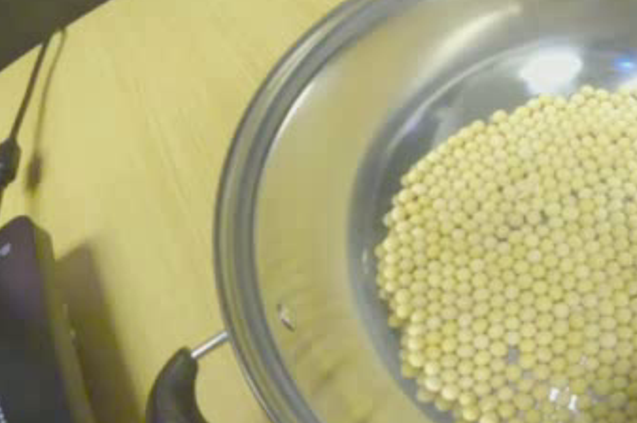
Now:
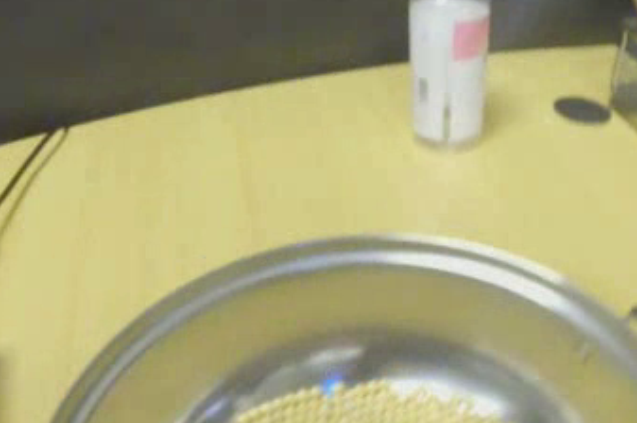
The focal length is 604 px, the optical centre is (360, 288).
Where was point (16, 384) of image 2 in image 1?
[125, 262]
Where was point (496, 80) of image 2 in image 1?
out of view
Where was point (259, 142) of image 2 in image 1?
out of view
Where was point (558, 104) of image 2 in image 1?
out of view
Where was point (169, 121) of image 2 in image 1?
out of view
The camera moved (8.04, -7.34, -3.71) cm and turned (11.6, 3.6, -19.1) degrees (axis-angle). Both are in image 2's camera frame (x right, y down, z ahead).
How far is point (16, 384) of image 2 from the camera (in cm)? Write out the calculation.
Match in image 1: (125, 262)
Lens distortion: too large to triangulate
Depth by eye ≈ 34.4 cm
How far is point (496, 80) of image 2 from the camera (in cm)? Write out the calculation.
Match in image 1: out of view, so can't triangulate
Depth by eye ≈ 57.2 cm
